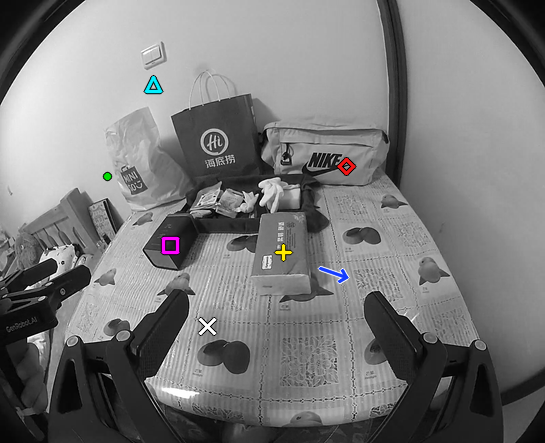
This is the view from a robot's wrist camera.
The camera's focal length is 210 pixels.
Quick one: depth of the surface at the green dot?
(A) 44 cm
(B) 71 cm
B
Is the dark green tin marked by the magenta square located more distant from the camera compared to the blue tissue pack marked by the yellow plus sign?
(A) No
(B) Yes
B
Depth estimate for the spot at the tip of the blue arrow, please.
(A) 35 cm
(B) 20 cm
A
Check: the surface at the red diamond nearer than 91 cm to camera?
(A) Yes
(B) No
A
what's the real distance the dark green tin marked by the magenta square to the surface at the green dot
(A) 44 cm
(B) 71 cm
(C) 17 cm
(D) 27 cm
B
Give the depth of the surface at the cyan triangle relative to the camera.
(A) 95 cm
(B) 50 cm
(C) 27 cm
B
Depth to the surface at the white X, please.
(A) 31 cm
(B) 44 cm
A
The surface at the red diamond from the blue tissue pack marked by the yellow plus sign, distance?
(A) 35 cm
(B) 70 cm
A
